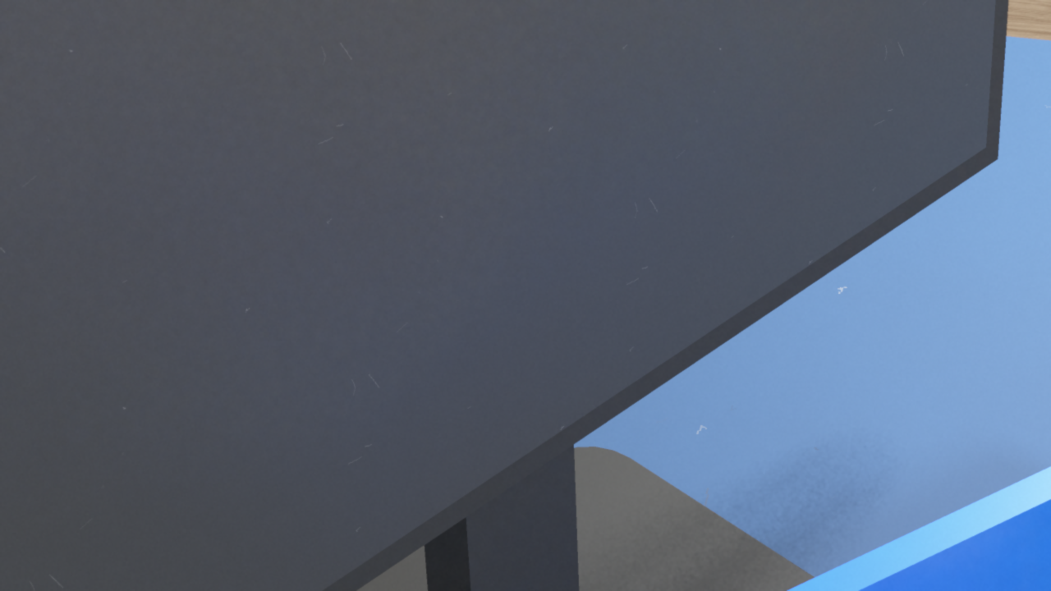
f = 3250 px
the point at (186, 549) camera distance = 1.06 m.
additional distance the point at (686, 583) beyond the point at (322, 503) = 0.18 m.
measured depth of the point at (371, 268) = 1.06 m.
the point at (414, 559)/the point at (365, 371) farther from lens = The point at (414, 559).
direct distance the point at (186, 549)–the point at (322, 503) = 0.06 m.
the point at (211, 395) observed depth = 1.03 m.
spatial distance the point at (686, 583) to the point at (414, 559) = 0.11 m.
